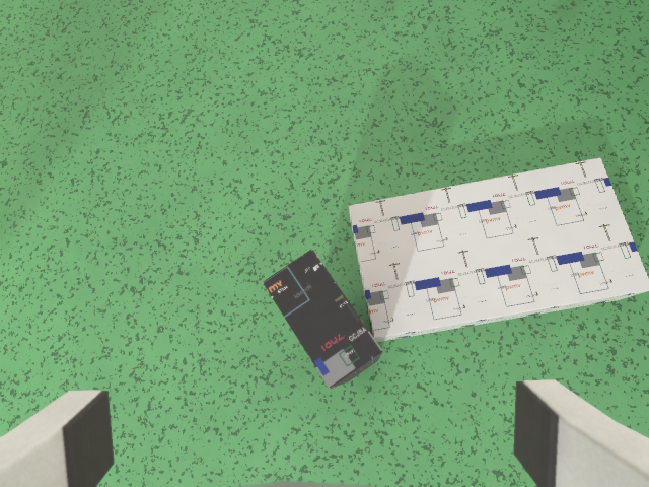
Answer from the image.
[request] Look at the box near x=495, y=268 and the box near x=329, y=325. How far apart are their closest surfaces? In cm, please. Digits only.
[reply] 0.5
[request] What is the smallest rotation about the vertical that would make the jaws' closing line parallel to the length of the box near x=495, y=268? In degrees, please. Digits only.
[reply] 8
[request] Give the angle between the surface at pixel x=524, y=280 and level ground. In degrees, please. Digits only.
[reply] 0
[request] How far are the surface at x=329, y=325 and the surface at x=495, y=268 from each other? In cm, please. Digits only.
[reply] 16.8
